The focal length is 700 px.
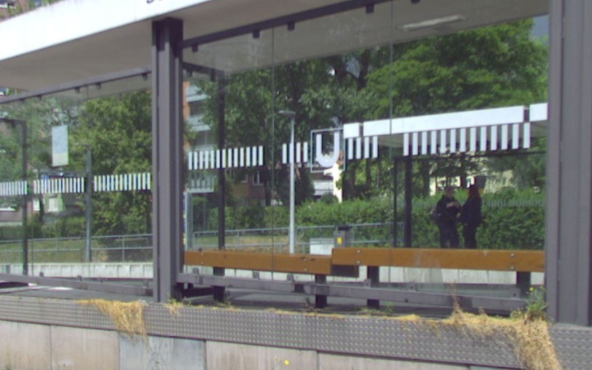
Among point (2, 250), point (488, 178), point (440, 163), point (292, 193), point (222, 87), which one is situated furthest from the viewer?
point (2, 250)

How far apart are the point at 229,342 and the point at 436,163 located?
34.2 meters

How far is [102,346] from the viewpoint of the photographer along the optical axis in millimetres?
6747

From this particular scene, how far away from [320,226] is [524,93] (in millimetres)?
11899

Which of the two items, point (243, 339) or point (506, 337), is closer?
point (506, 337)

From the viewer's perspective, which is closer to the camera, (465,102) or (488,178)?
(488,178)

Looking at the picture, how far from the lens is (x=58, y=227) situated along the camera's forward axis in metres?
49.3

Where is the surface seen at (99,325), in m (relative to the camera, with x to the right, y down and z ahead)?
(-1.94, 1.35, 6.77)

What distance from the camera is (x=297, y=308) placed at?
5640mm

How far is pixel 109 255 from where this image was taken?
38535 mm

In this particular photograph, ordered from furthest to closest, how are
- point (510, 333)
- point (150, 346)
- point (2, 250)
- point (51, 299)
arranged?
point (2, 250) > point (51, 299) > point (150, 346) > point (510, 333)

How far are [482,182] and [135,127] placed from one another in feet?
82.2

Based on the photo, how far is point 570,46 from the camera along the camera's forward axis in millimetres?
4330

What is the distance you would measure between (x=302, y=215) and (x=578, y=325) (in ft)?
107

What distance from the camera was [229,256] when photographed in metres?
6.10

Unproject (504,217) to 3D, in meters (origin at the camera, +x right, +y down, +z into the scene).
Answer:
(7.29, 1.14, 25.42)

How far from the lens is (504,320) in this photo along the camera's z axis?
4.41 m

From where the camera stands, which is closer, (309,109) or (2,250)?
(309,109)

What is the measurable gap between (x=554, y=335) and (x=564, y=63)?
5.10 feet

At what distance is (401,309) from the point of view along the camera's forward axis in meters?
5.26

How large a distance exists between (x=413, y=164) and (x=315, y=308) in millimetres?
35016

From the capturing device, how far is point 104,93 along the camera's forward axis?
10.2 meters

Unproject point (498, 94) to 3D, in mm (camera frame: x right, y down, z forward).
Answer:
(8901, -3799, 32356)
